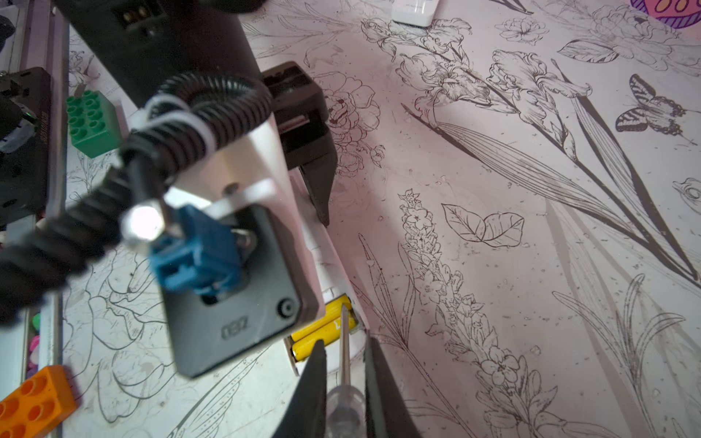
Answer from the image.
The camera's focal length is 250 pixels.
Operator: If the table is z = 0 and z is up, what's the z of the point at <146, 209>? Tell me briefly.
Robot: It's 0.153 meters up.
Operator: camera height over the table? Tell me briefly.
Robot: It's 0.188 meters up.
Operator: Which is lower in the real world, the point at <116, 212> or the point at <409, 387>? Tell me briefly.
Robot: It's the point at <409, 387>.
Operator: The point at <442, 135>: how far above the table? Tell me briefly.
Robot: Its height is 0.000 meters.
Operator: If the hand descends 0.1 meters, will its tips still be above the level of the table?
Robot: No.
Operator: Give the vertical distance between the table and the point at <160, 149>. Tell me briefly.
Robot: It's 0.151 meters up.
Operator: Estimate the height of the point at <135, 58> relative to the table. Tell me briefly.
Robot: It's 0.134 meters up.
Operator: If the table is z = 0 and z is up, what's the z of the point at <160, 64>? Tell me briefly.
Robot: It's 0.131 meters up.
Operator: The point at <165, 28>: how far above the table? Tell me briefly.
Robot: It's 0.140 meters up.
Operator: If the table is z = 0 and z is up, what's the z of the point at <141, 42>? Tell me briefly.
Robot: It's 0.138 meters up.
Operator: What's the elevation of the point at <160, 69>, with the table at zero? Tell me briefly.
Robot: It's 0.129 meters up.
